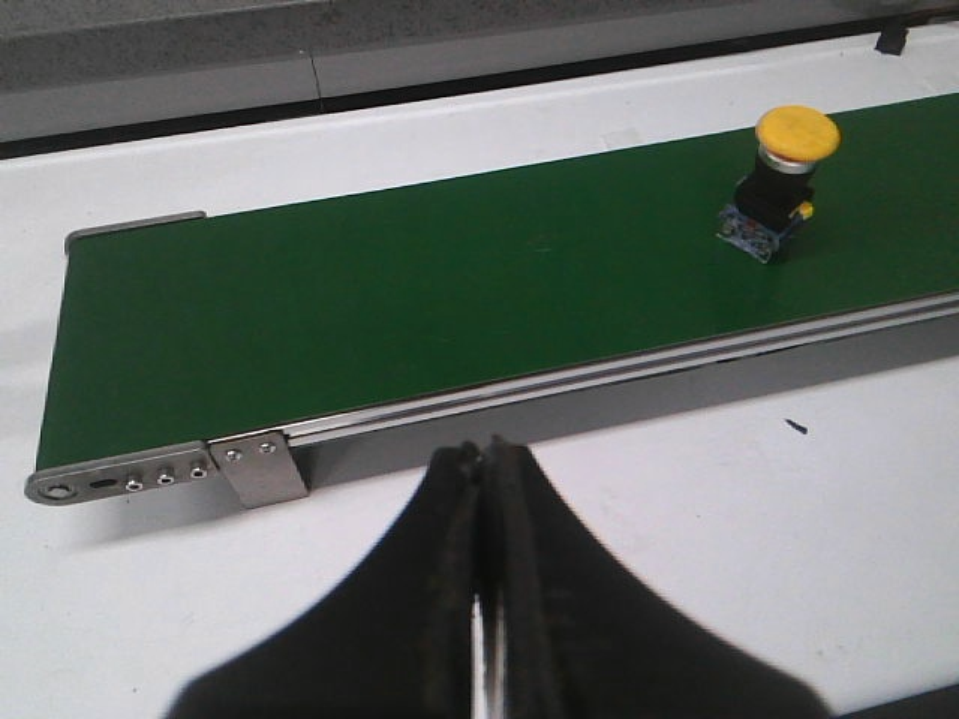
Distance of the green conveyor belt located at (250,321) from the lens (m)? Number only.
0.385
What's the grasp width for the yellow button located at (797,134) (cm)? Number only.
3.8
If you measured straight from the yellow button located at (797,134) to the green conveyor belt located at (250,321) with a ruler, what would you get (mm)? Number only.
291
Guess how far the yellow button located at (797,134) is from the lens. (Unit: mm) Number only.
365
